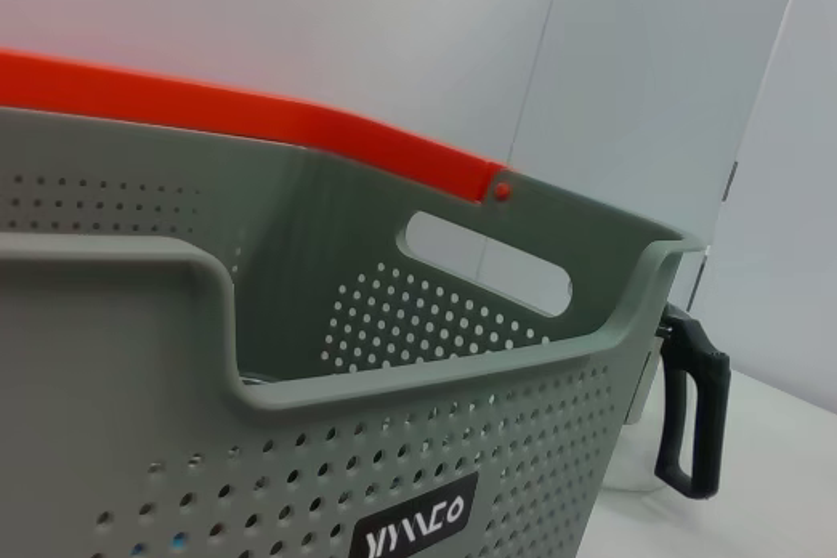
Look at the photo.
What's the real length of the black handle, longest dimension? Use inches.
Roughly 4.3 in at its longest.

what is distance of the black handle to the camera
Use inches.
Depth: 23.5 in.

